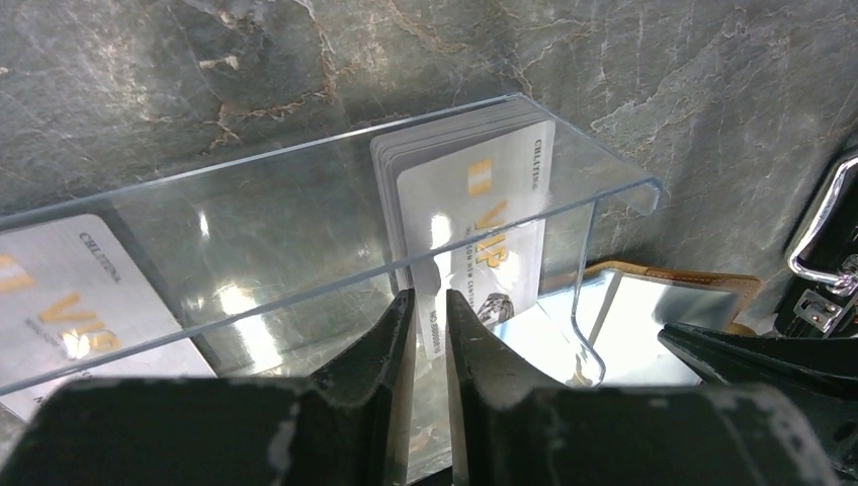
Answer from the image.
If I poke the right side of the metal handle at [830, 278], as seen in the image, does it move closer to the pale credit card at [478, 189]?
Yes
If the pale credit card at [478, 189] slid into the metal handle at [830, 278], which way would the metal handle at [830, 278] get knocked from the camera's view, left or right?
Right
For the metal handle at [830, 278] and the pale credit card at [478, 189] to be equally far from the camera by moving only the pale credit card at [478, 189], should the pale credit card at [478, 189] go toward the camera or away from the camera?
Away from the camera
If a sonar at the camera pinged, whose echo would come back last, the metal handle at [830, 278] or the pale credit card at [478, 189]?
The metal handle
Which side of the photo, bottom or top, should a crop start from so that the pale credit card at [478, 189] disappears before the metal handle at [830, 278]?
Top
